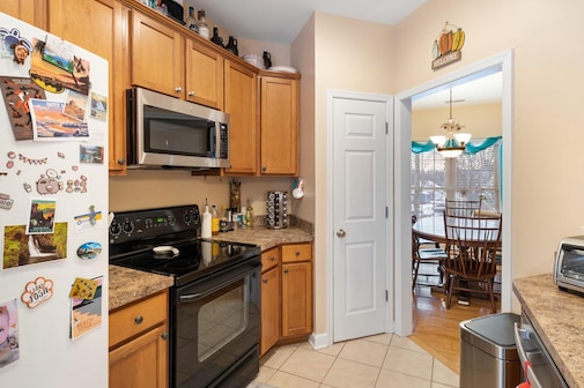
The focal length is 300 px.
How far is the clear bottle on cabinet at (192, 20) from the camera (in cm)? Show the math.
Edge pixels: (189, 6), (193, 31)
Real size ~ 18.1 cm
Apparent size = sqrt((193 - 189)**2 + (31 - 6)**2) = 25 px
Distance from the camera = focal length * real size / apparent size = 300 * 18.1 / 25 = 217.2 cm
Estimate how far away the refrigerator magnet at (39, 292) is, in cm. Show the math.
Edge pixels: (21, 300), (53, 282)
Real size ~ 9.9 cm
Apparent size = sqrt((53 - 21)**2 + (300 - 282)**2) = 37 px
Distance from the camera = focal length * real size / apparent size = 300 * 9.9 / 37 = 80.3 cm
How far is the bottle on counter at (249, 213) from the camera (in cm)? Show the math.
Edge pixels: (249, 199), (250, 227)
Real size ~ 26.9 cm
Apparent size = sqrt((250 - 249)**2 + (227 - 199)**2) = 28 px
Distance from the camera = focal length * real size / apparent size = 300 * 26.9 / 28 = 288.2 cm
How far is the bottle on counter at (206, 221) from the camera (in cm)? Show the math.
Edge pixels: (206, 198), (206, 238)
Real size ~ 31.3 cm
Apparent size = 238 - 198 = 40 px
Distance from the camera = focal length * real size / apparent size = 300 * 31.3 / 40 = 234.8 cm
